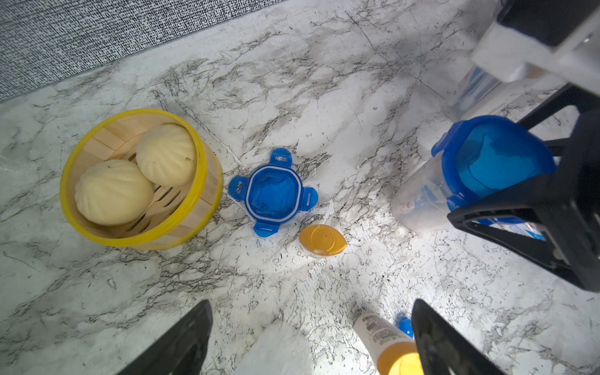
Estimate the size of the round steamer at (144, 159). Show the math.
Physical span ≈ 15.8 cm
Edge pixels: (133, 247), (151, 109)
Span in the image = sqrt((151 - 133)^2 + (247 - 109)^2) = 139 px
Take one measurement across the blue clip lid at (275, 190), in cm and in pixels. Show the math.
Physical span ≈ 8.3 cm
Edge pixels: (247, 210), (298, 175)
Span in the image = sqrt((298 - 247)^2 + (210 - 175)^2) = 62 px
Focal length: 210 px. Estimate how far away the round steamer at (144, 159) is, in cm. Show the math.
Depth = focal length * physical span / span in the image = 210 * 15.8 / 139 = 23.9 cm
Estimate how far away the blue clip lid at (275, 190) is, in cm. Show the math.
Depth = focal length * physical span / span in the image = 210 * 8.3 / 62 = 28.1 cm
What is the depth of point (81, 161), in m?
0.251
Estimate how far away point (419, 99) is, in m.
0.348
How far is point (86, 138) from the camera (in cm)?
25.2
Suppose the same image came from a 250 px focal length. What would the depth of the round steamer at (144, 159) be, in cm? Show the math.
Depth = focal length * physical span / span in the image = 250 * 15.8 / 139 = 28.4 cm
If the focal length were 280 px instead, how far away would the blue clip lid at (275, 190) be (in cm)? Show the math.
Depth = focal length * physical span / span in the image = 280 * 8.3 / 62 = 37.5 cm
